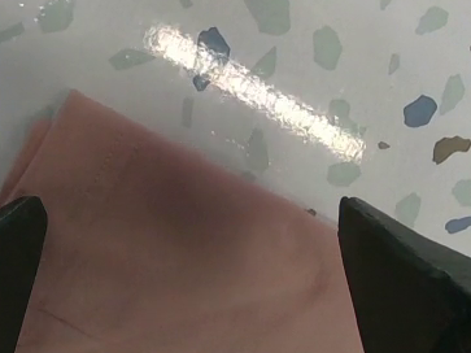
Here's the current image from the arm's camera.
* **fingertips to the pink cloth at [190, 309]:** 5 cm.
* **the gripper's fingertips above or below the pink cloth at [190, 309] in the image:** Above.
